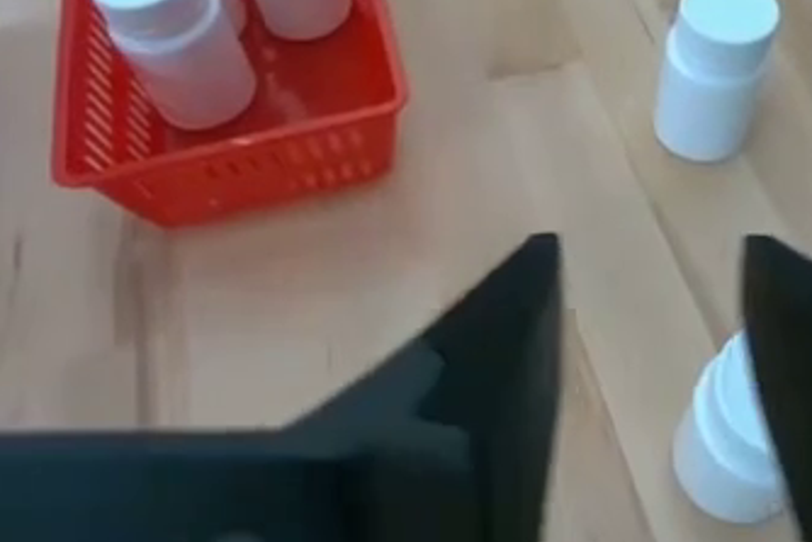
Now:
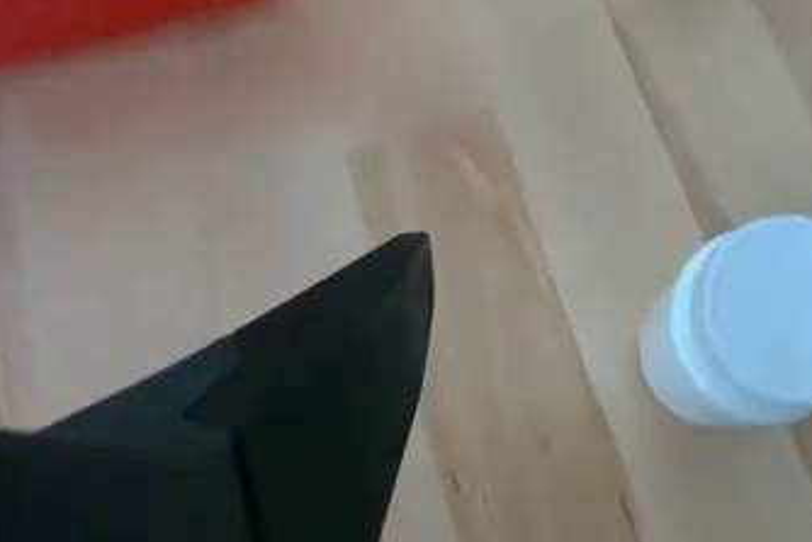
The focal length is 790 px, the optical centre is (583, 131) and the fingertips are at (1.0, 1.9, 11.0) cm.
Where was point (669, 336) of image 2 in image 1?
[696, 429]
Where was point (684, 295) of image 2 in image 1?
[706, 394]
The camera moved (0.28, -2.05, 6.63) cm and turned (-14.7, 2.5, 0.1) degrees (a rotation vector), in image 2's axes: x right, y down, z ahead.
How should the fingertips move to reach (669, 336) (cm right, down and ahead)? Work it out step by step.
In image 1: (696, 429)
Lens distortion: small
Corrected for the turn = (696, 429) rotated by (14.7, -2.5, -0.1) degrees = (656, 212)
Parallax in y = 212 - 336 = -124 px
Pixels from centre = 212 - 131 = 81 px
Depth = (focal length * move down - pixels from centre * move ahead) / parallax = (790 * (-2.05) - 81 * 6.63) / (-124) = (-1619.5 - 537.03) / (-124) = -2156.53 / (-124) = 17.4 cm
Right of the camera = (x - centre x) * depth / focal length = (669 - 583) * 17.4 / 790 = 1.9 cm
Down from the camera = (y - centre y) * depth / focal length = (336 - 131) * 17.4 / 790 = 4.5 cm
From the fingertips = (right, down, depth) - fingertips = (1.9, 4.5, 17.4) - (1.0, 1.9, 11.0) = (0.9, 2.6, 6.4) cm
Between the fingers? no
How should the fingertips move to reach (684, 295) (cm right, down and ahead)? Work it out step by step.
In image 1: (706, 394)
Lens distortion: small
Corrected for the turn = (706, 394) rotated by (14.7, -2.5, -0.1) degrees = (666, 181)
Parallax in y = 181 - 295 = -114 px
Pixels from centre = 181 - 131 = 50 px
Depth = (focal length * move down - pixels from centre * move ahead) / parallax = (790 * (-2.05) - 50 * 6.63) / (-114) = (-1619.5 - 331.5) / (-114) = -1951 / (-114) = 17.1 cm
Right of the camera = (x - centre x) * depth / focal length = (684 - 583) * 17.1 / 790 = 2.2 cm
Down from the camera = (y - centre y) * depth / focal length = (295 - 131) * 17.1 / 790 = 3.5 cm
From the fingertips = (right, down, depth) - fingertips = (2.2, 3.5, 17.1) - (1.0, 1.9, 11.0) = (1.2, 1.6, 6.1) cm
Between the fingers? no
